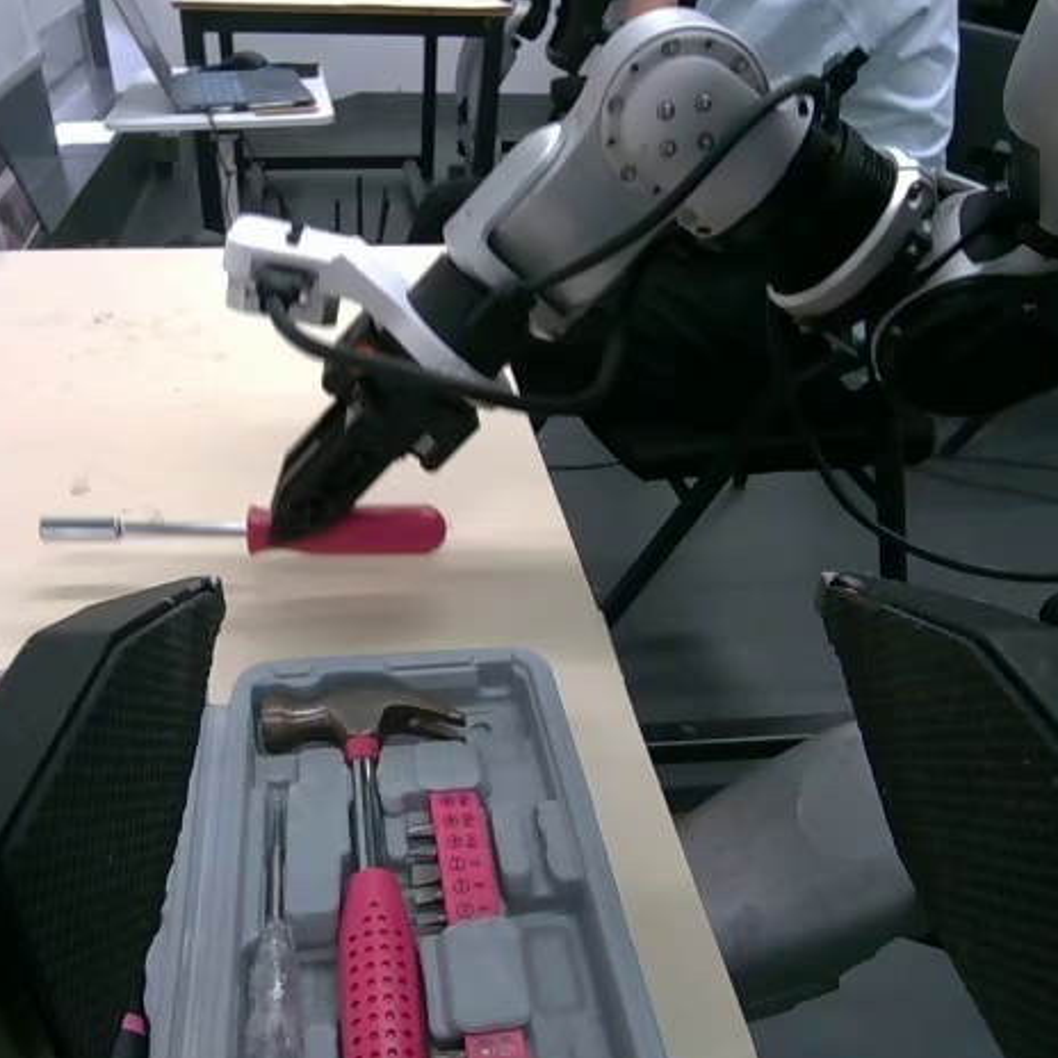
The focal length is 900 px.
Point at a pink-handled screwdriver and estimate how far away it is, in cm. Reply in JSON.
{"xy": [388, 527], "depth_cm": 40.4}
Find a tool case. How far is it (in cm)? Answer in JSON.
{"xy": [534, 972], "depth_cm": 25.1}
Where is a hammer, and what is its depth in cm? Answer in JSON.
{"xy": [381, 1018], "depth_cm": 23.5}
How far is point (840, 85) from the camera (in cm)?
31.2
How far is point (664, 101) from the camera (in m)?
0.288
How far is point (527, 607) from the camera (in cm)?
38.7
